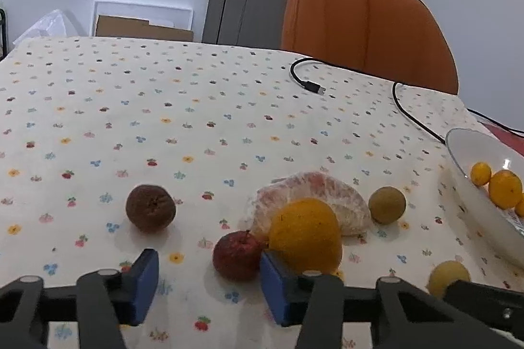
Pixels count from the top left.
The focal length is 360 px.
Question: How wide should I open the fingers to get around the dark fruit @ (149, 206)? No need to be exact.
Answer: 1 inch

